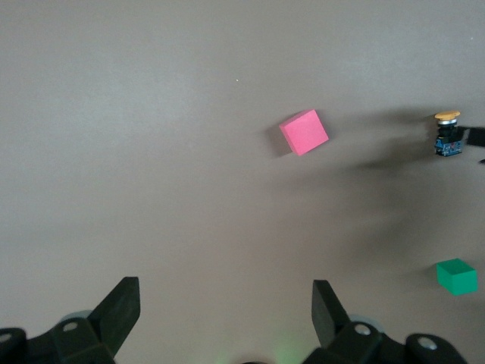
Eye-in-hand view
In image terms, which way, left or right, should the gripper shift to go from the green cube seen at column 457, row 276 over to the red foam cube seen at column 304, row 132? left
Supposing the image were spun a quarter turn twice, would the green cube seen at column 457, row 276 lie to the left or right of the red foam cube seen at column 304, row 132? left
